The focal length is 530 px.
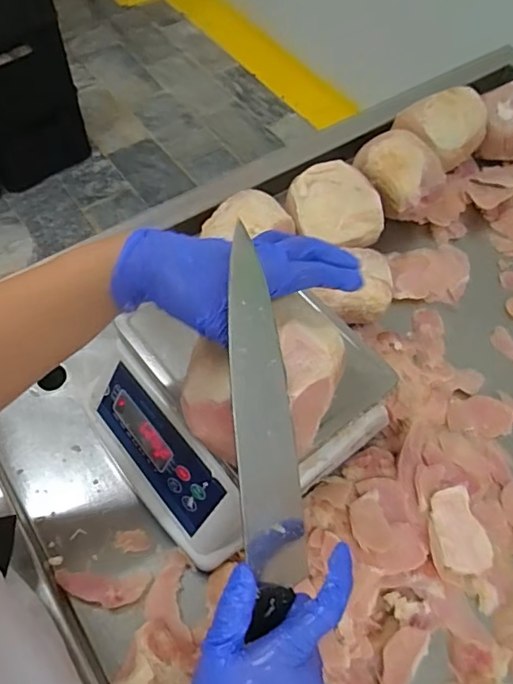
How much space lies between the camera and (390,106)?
0.85 metres

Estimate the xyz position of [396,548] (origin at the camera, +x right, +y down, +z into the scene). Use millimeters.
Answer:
(133, 200, 512)

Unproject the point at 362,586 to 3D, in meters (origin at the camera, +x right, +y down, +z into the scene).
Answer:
(0.096, 0.225, 0.482)

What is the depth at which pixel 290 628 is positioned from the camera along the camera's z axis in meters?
0.33

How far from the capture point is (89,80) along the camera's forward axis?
2.21 m

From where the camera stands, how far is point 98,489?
1.795ft

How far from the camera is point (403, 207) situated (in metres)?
0.72

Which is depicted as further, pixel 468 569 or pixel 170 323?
pixel 468 569

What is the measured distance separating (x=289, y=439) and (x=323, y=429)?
0.363 ft

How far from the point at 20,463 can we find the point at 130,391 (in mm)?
165

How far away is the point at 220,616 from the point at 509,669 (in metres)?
0.34

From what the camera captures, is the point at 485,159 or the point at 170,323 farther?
the point at 485,159

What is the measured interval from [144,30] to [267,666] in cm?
270.3

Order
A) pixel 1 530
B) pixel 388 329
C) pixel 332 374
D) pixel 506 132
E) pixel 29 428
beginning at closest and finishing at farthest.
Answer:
pixel 332 374, pixel 1 530, pixel 29 428, pixel 388 329, pixel 506 132

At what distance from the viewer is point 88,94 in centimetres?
219.2

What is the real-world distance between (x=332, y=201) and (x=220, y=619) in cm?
52.3

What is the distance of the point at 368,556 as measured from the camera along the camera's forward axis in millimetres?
497

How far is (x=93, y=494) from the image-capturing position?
0.54 metres

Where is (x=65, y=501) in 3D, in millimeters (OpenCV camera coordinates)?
(-202, 169, 534)

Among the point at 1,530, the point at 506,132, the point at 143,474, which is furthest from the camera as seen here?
the point at 506,132

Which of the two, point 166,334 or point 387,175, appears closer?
point 166,334

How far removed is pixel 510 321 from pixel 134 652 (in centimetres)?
58.8

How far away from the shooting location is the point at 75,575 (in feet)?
1.59
